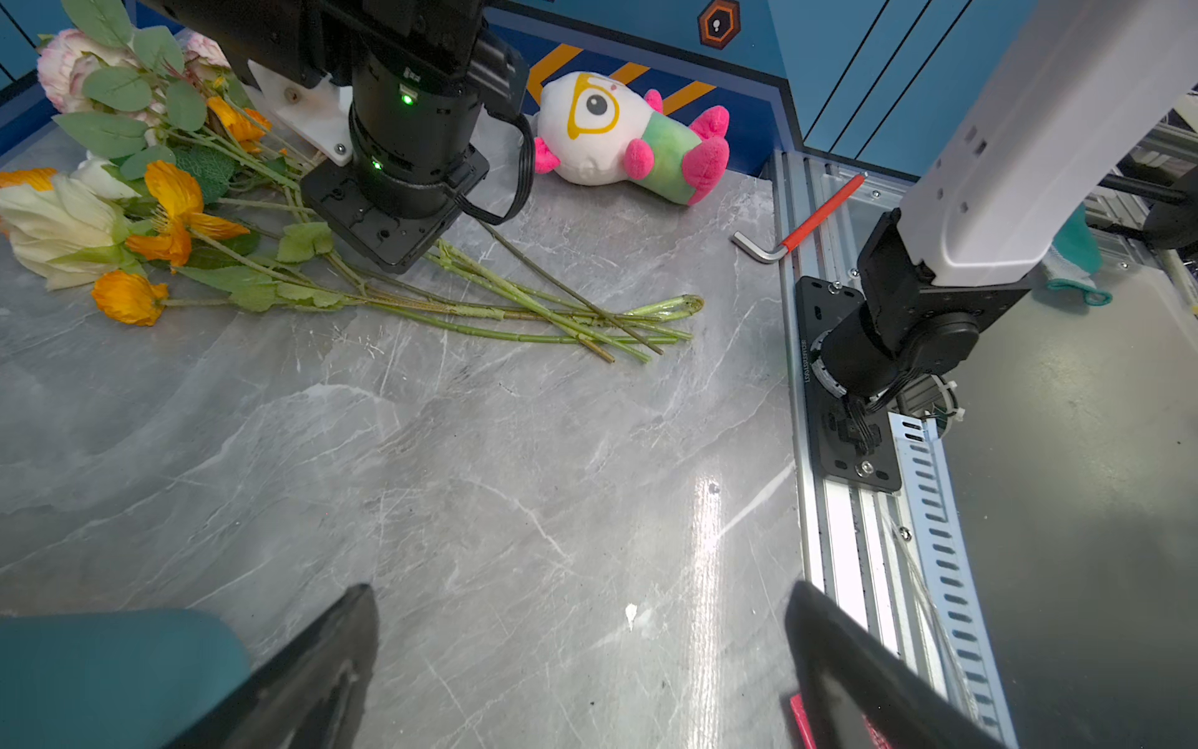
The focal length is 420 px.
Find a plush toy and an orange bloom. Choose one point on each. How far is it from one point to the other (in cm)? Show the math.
Plush toy: pixel (609, 138), depth ≈ 39.6 cm
Orange bloom: pixel (126, 298), depth ≈ 28.8 cm
Offset in the image plane ≈ 37.3 cm
Depth offset = 39.6 − 28.8 = 10.8 cm
Distance = √(offset in the image plane² + depth offset²) = √(37.3² + 10.8²) = 38.8 cm
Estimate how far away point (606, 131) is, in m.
0.394
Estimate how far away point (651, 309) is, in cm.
38.1
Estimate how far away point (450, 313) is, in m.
0.351
